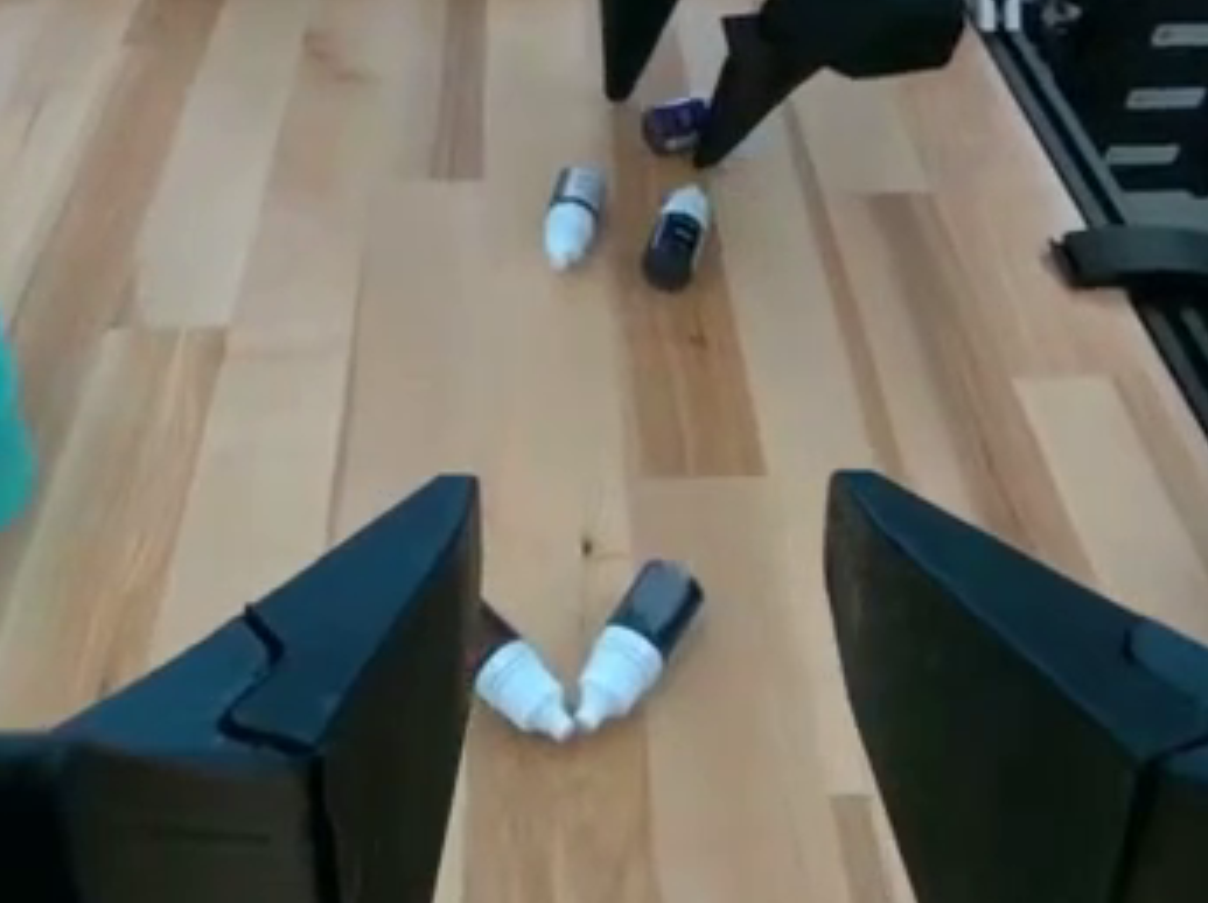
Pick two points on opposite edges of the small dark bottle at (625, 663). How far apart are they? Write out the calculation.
Actual span ≈ 5.0 cm
Opposite edges: (585, 731), (682, 569)
Span in pixels = √((682 − 585)² + (731 − 569)²) = 189 px
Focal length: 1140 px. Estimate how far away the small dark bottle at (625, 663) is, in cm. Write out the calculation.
Depth = focal length × actual span / span in pixels = 1140 × 5.0 / 189 = 30.2 cm
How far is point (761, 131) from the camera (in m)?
0.483
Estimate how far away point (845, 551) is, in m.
0.099
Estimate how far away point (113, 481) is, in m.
0.350
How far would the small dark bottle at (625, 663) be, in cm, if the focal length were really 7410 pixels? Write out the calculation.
Depth = focal length × actual span / span in pixels = 7410 × 5.0 / 189 = 196.0 cm
